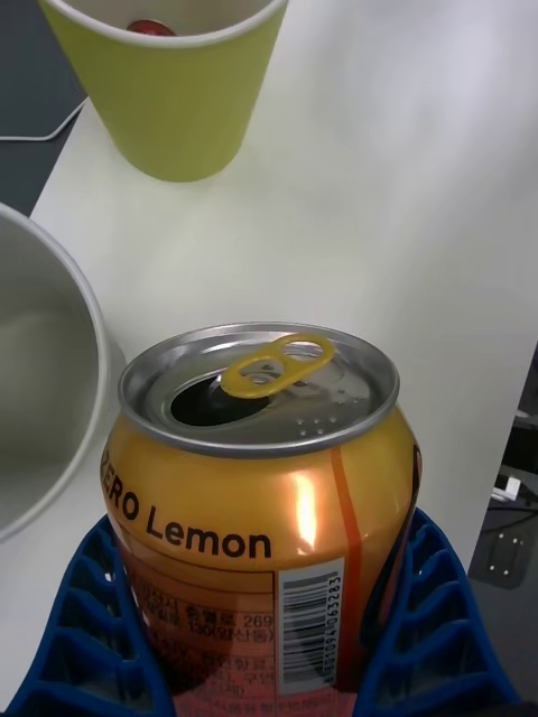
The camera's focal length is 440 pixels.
distance between the spot at 287,292 and the spot at 219,225 (cm): 10.9
camera depth of the spot at 469,186 (cm): 55.3
distance from the spot at 409,156 to the spot at 156,5 (cm): 32.6
the spot at 156,5 depth (from camera) (cm): 44.4
the spot at 409,156 depth from viewpoint (cm): 54.5
the spot at 270,165 camera distance (cm): 51.8
viewer distance to the spot at 317,319 (cm): 50.7
